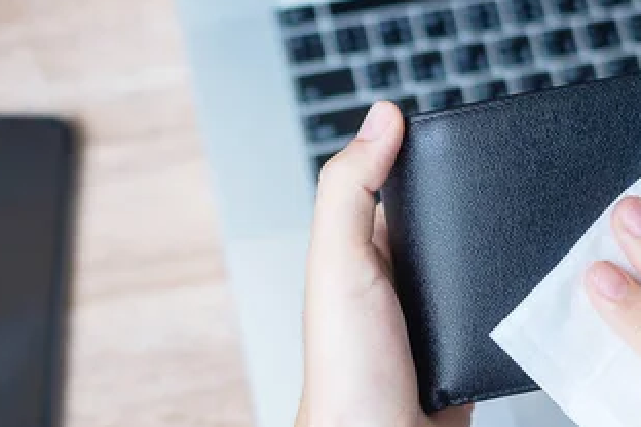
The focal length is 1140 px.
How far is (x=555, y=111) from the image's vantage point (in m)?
0.49

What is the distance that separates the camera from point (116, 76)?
70cm

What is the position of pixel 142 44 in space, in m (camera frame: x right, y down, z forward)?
(-0.11, -0.10, 0.70)

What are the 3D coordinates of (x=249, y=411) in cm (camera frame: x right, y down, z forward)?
(-4, 11, 63)

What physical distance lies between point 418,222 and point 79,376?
9.2 inches

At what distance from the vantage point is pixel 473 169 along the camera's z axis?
0.49m

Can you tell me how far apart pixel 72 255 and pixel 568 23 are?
0.32 m

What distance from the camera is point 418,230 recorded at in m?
0.51

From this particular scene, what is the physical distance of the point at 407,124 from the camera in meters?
0.51

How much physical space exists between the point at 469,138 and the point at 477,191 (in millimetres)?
23

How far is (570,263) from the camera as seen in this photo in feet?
1.60

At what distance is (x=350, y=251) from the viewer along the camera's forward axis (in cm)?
54

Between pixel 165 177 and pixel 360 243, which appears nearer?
pixel 360 243

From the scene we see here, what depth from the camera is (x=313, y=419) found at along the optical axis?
0.56 meters

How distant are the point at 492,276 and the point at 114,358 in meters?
0.24

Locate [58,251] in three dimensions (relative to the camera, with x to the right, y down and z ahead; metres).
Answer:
(-0.15, 0.02, 0.65)

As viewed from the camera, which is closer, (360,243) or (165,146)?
(360,243)

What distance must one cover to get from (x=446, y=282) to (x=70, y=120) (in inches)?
11.3

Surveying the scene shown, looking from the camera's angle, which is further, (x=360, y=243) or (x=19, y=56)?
(x=19, y=56)

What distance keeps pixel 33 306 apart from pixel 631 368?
0.33 metres

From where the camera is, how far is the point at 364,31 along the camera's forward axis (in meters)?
0.66
